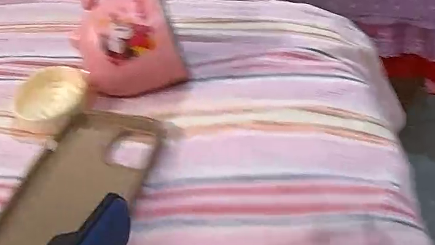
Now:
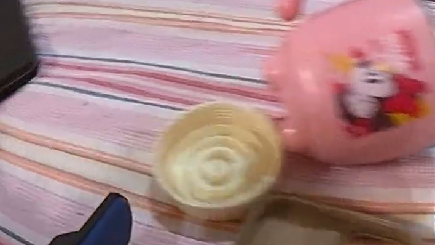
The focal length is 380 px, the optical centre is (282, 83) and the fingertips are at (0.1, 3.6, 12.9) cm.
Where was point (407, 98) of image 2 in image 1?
[141, 37]
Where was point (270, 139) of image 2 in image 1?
[79, 83]
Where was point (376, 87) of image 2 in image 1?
[121, 33]
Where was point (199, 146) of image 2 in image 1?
[38, 93]
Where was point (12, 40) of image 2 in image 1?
out of view
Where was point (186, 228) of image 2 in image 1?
[31, 141]
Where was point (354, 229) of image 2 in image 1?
[125, 129]
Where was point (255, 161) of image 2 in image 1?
[70, 97]
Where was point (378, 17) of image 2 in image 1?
out of view
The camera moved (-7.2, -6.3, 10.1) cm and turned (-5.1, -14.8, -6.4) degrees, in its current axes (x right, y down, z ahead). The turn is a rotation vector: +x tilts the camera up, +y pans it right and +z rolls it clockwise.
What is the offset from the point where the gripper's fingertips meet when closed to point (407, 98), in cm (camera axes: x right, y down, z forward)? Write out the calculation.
Match in image 1: (141, 37)
Lens distortion: too large to triangulate
Depth by eye ≈ 14.1 cm
Right of the camera ≈ 4.8 cm
Down from the camera ≈ 0.6 cm
From the fingertips = (right, down, depth) − fingertips = (4.8, 0.6, 14.1) − (0.1, 3.6, 12.9) = (4.7, -3.0, 1.2) cm
Is that point where the fingertips would close? no
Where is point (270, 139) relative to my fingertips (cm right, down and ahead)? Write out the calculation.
Match in image 1: (79, 83)
Lens distortion: significant, but it mostly cancels in the depth
Without the rotation = (79, 83) rotated by (5.1, 14.8, 6.4) degrees = (194, 35)
Disparity in y = 35 − 139 = -104 px
Pixels from centre = 35 − 83 = -48 px
Depth = (focal length × move down − pixels from centre × move ahead) / disparity = (380 × (-6.3) − (-48) × 10.1) / (-104) = (-2394 − (-484.8)) / (-104) = -1909.2 / (-104) = 18.4 cm
Right of the camera = (x − centre x) × depth / focal length = (270 − 282) × 18.4 / 380 = -0.6 cm
Down from the camera = (y − centre y) × depth / focal length = (139 − 83) × 18.4 / 380 = 2.7 cm
From the fingertips = (right, down, depth) − fingertips = (-0.6, 2.7, 18.4) − (0.1, 3.6, 12.9) = (-0.7, -0.9, 5.5) cm
Is that point where the fingertips would close? no
